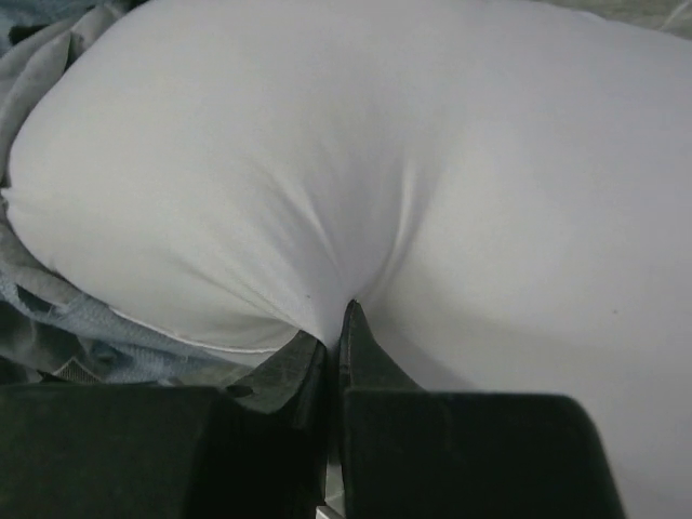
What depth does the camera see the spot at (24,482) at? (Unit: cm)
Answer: About 3.0 cm
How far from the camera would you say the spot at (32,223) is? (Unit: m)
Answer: About 0.180 m
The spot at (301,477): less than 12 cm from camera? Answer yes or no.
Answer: Yes
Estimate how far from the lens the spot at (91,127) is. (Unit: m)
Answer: About 0.164 m
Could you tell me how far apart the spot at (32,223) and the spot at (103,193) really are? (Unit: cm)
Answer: About 5.0 cm
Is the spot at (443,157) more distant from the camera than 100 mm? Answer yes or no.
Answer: Yes
